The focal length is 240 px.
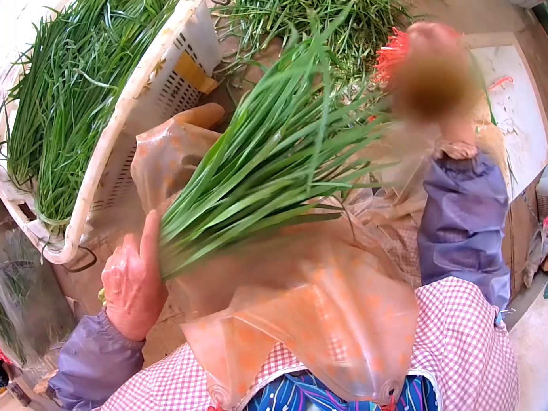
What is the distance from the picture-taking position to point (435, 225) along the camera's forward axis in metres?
0.26

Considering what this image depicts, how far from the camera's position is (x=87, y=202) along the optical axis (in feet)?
1.09

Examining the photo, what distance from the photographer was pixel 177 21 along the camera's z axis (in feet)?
0.95

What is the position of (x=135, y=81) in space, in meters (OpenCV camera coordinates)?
(-0.216, -0.199, 0.303)

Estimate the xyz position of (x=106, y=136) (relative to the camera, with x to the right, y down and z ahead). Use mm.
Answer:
(-268, -112, 312)

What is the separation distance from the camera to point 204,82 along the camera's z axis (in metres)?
0.58

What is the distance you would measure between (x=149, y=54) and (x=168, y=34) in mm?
47

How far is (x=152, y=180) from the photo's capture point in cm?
27.5

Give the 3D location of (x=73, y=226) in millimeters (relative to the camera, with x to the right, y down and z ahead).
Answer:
(-365, 42, 332)

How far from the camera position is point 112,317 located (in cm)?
21.6

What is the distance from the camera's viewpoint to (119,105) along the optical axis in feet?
1.00

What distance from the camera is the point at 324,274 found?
0.752 ft

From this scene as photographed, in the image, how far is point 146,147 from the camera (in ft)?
0.89

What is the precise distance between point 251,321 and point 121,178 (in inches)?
17.29

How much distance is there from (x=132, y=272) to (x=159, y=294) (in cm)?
4.2
